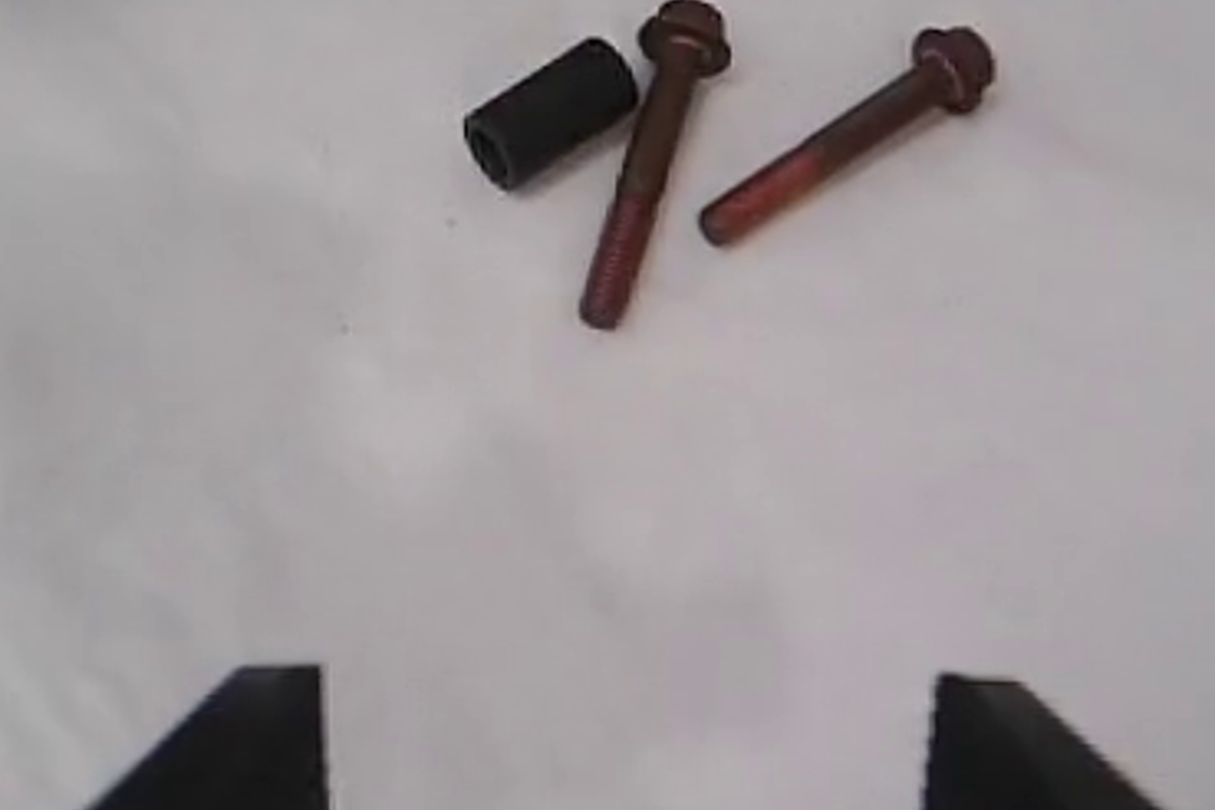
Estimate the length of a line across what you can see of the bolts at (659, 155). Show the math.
Real size: about 6.4 cm
Endpoints: (624, 314), (694, 2)
Apparent size = sqrt((694 - 624)^2 + (314 - 2)^2) = 320 px
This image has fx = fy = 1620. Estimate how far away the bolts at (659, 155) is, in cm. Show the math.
Distance from the camera = focal length * real size / apparent size = 1620 * 6.4 / 320 = 32.4 cm
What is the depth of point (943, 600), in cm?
29.6
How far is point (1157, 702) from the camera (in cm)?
29.3
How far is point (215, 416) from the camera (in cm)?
29.6
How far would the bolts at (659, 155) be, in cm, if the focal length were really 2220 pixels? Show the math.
Distance from the camera = focal length * real size / apparent size = 2220 * 6.4 / 320 = 44.4 cm
